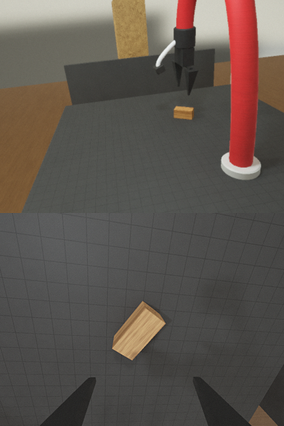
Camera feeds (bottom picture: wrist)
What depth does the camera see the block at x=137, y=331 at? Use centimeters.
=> approx. 17.2 cm
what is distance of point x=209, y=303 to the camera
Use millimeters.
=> approx. 206 mm
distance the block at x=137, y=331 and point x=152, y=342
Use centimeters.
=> approx. 5.9 cm
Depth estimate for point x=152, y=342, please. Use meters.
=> approx. 0.222 m
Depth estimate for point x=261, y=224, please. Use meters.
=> approx. 0.173 m
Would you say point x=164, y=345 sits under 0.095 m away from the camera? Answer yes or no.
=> no
